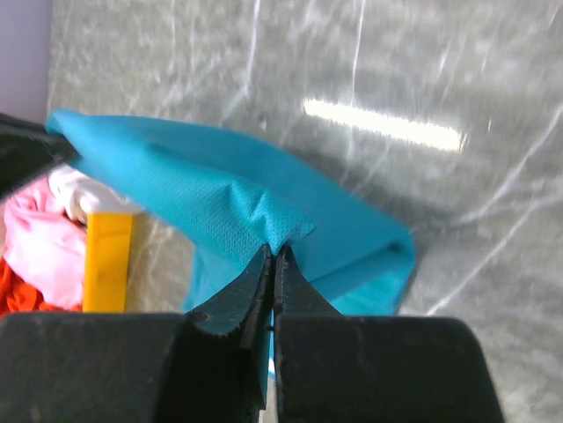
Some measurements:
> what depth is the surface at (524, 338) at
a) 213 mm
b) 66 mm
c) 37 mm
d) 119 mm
a) 213 mm
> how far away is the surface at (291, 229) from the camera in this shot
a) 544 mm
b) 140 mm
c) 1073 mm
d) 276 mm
b) 140 mm
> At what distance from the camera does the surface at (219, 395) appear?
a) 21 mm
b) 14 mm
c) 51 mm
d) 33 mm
c) 51 mm
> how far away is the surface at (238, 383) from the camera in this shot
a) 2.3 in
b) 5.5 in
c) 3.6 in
a) 2.3 in
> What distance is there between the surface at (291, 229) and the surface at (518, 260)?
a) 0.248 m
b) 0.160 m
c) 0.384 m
b) 0.160 m
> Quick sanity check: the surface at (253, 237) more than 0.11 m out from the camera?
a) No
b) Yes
b) Yes
